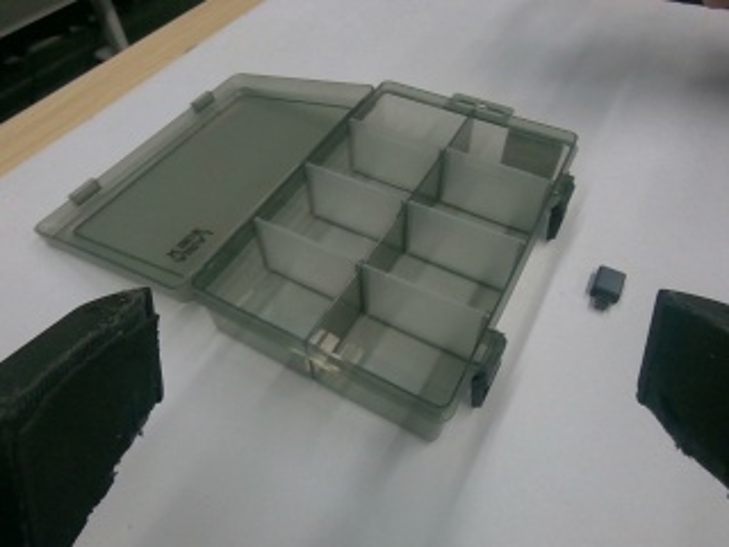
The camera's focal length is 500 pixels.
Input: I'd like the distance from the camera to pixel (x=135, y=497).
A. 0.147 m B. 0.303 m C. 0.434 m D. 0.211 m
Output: D.
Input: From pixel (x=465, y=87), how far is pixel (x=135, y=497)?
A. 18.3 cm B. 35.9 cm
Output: B.
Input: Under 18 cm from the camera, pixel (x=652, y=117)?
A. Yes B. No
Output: B.
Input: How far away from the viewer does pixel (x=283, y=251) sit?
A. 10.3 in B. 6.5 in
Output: A.
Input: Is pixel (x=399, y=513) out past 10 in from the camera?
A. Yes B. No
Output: B.
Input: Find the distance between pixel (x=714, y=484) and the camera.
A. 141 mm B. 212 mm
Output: B.
